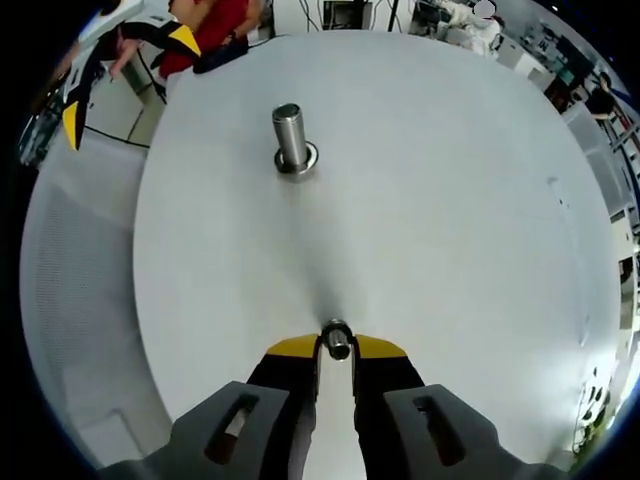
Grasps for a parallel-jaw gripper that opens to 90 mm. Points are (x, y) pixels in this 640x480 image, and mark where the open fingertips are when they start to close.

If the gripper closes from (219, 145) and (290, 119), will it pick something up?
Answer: No

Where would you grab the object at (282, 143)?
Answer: [[265, 147], [320, 135]]

